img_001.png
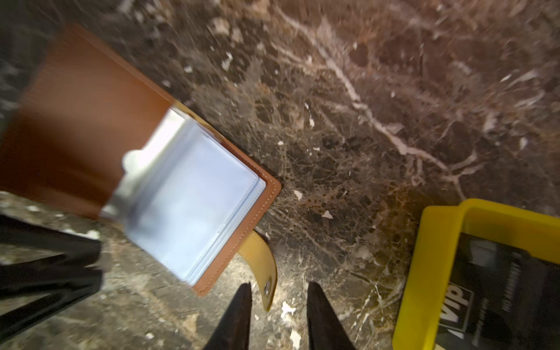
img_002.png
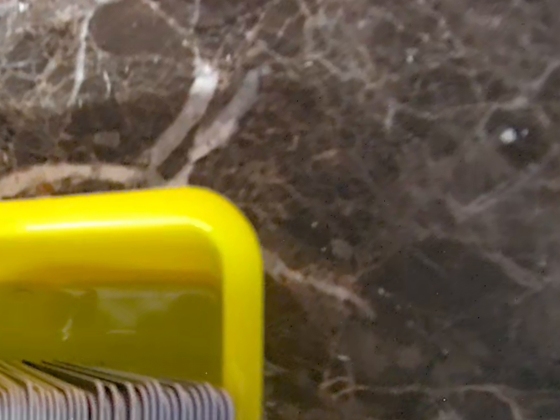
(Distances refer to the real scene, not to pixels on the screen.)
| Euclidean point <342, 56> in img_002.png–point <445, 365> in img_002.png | 2.3 inches |
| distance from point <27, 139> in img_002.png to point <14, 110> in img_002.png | 0.3 inches |
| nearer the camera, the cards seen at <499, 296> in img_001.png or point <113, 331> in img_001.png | The cards seen at <499, 296> in img_001.png |
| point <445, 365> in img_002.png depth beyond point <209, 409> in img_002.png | 1.6 inches |
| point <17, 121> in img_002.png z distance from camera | 5.1 inches |
